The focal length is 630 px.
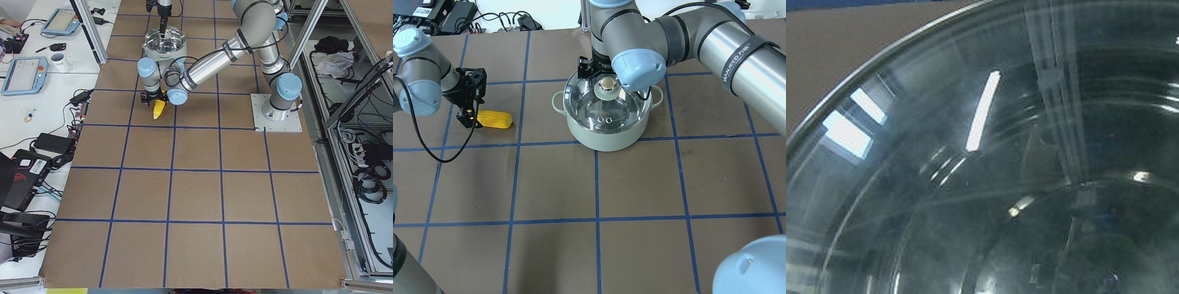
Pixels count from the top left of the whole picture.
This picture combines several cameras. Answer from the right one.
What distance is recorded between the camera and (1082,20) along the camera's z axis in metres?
0.191

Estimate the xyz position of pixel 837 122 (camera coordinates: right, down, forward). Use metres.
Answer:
(-0.043, -0.007, 0.202)

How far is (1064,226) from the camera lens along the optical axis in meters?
0.264

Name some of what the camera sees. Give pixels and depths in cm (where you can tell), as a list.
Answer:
- inner bowl (1115, 266): 26.1 cm
- lid (1088, 197)

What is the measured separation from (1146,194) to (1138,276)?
3.5cm

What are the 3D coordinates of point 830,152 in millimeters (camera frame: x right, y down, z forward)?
(-46, 2, 205)

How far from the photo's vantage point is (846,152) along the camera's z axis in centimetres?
20.8

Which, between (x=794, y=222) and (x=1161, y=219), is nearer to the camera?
(x=794, y=222)

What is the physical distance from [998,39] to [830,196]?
0.073 m

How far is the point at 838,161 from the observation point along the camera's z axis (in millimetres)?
208

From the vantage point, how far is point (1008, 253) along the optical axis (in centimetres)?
26.7

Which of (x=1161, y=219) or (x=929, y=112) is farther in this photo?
(x=1161, y=219)

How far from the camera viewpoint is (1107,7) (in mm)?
186

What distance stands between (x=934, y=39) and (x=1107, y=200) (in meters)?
0.108

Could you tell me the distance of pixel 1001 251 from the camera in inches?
10.48

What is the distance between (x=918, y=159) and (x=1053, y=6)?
0.075 metres

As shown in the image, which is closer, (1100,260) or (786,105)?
(1100,260)

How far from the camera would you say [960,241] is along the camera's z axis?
0.852ft
